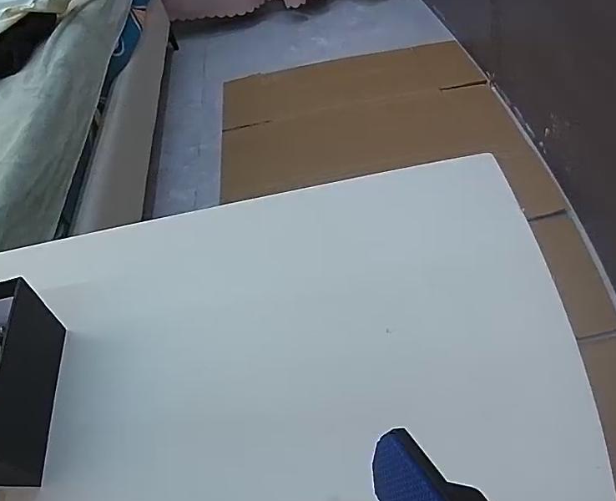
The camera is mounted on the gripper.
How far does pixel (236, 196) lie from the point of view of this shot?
approx. 108.2 cm
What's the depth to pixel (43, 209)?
approx. 56.6 cm
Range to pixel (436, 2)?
approx. 141.5 cm
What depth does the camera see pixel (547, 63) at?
approx. 86.4 cm
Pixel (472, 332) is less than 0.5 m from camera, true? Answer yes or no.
yes
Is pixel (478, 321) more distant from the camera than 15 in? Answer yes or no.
no
